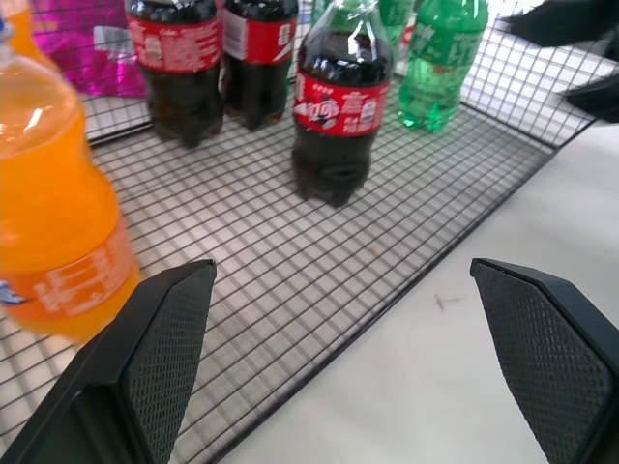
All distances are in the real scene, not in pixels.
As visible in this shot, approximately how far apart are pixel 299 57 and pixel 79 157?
0.476 ft

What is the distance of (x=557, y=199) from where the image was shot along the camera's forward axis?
13.09 inches

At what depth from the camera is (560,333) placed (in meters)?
0.068

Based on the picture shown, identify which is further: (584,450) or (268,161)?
(268,161)

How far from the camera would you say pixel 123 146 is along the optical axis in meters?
0.314

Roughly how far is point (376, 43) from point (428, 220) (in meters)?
0.135

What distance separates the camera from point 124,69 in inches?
13.62

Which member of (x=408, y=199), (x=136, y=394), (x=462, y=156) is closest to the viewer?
(x=136, y=394)

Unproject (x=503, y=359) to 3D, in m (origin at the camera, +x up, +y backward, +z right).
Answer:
(-0.030, -0.089, 0.046)

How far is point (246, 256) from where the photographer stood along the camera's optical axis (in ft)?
0.822

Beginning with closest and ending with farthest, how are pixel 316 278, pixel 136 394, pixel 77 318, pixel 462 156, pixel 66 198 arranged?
pixel 136 394 < pixel 66 198 < pixel 77 318 < pixel 316 278 < pixel 462 156

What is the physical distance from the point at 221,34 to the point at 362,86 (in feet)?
0.408

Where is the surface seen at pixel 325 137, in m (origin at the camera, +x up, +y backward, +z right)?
(0.063, -0.251, 0.011)

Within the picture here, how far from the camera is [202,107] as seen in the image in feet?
0.968

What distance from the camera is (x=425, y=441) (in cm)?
18.5

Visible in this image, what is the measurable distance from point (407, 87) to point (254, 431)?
12.52 inches

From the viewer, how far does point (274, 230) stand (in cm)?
26.9

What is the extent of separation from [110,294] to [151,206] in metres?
0.104

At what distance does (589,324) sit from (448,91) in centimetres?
33.1

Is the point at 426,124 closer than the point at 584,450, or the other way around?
the point at 584,450

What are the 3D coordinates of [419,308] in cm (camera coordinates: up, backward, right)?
(-4.7, -23.8, 6.9)

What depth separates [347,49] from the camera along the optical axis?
221 millimetres

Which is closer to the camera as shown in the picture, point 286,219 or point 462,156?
point 286,219
